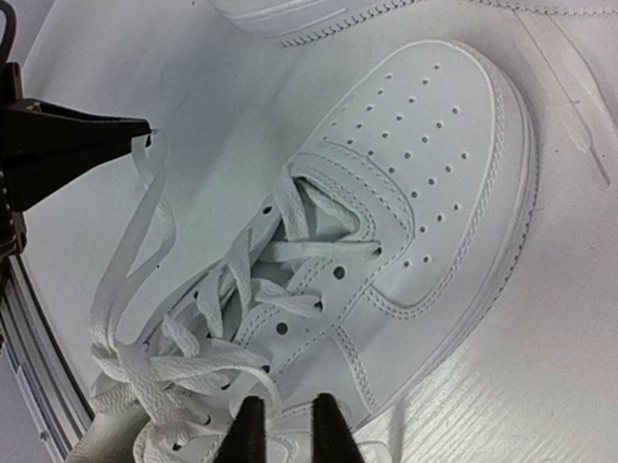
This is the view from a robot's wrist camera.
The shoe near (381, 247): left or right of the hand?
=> right
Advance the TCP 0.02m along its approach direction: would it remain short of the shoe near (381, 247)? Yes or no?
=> yes
